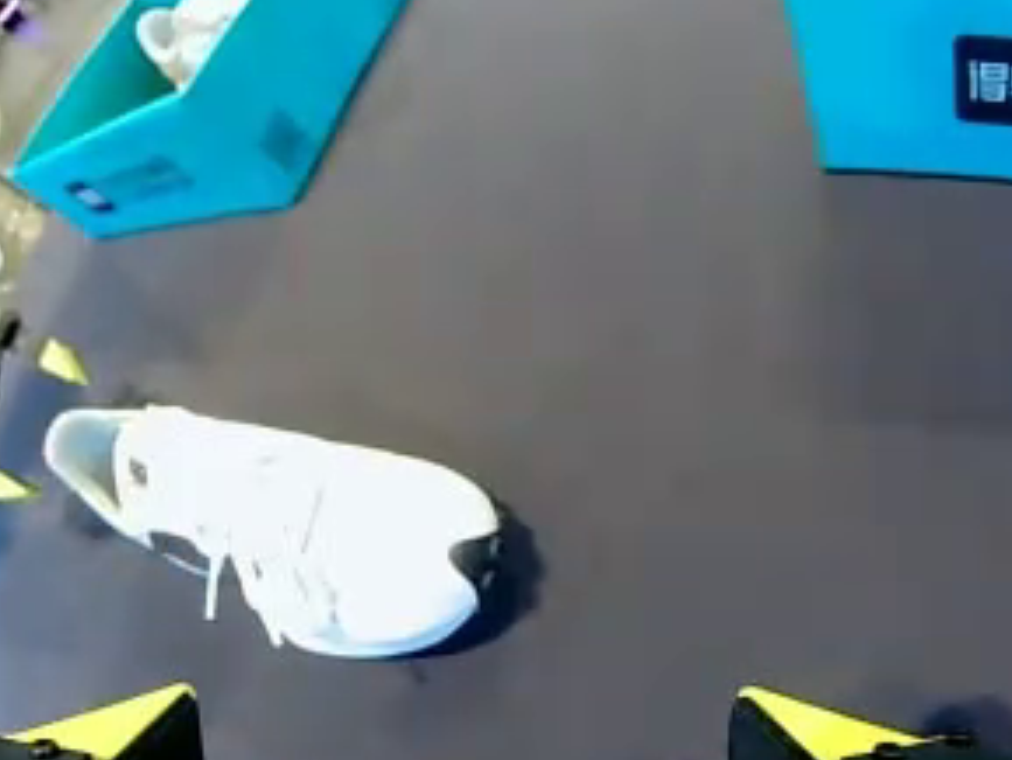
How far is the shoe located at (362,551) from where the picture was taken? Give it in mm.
318 millimeters.
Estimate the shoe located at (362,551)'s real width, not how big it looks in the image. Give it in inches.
3.4 inches.
